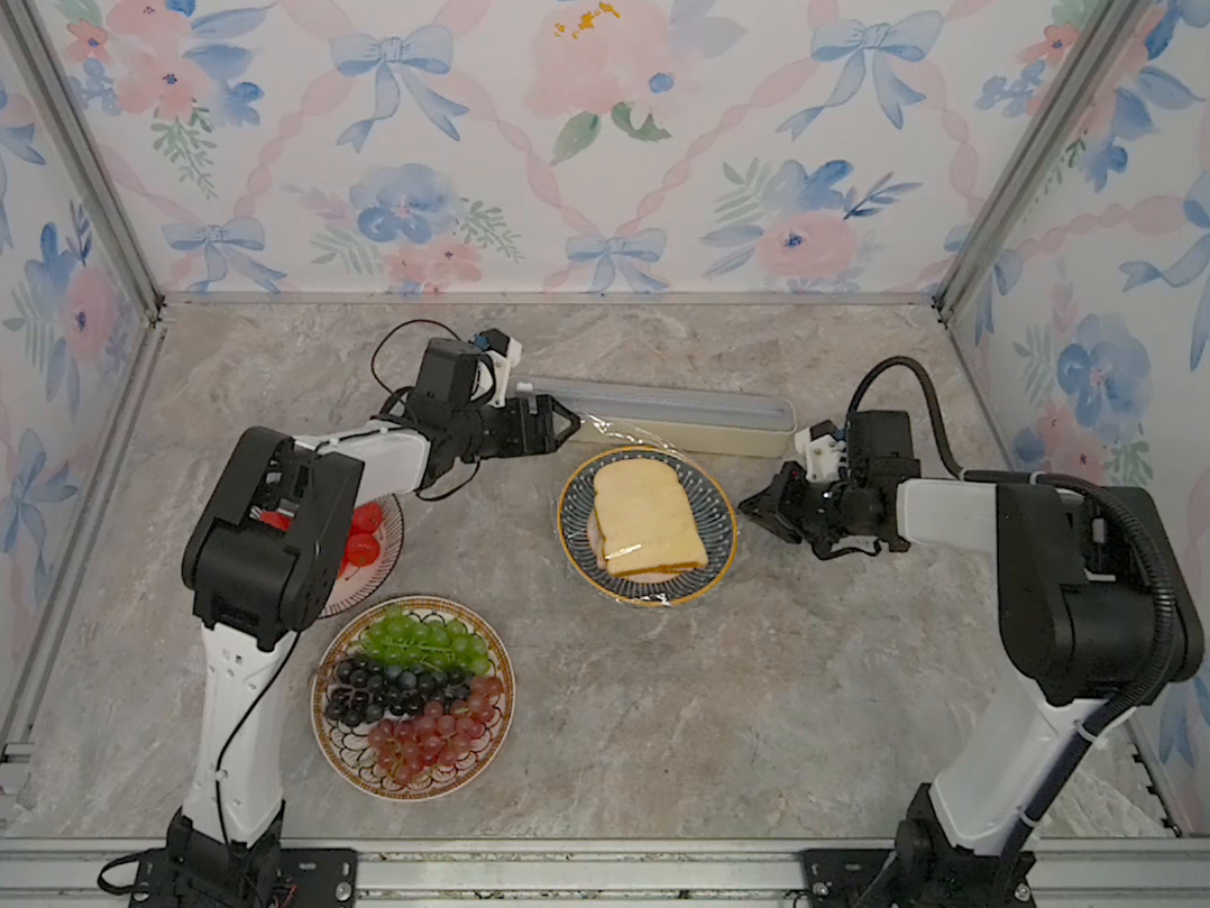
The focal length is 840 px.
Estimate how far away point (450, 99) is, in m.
1.029
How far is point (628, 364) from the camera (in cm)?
116.8
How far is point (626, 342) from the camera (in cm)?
119.3
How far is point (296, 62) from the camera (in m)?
0.989
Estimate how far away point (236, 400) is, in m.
1.125
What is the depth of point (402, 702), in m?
0.836
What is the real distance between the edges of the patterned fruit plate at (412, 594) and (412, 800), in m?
0.201
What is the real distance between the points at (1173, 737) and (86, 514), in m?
1.247
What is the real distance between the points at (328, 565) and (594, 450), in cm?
50.5
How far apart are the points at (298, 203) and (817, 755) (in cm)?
91.2
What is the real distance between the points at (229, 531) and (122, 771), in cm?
41.4
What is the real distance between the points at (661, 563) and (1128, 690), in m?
0.453
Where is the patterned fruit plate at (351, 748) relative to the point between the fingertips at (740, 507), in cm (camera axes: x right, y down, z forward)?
-43.6, 21.0, -18.5
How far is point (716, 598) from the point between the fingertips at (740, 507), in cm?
12.4
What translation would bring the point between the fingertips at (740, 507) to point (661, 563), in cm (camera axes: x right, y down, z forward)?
-11.1, 5.0, -8.5
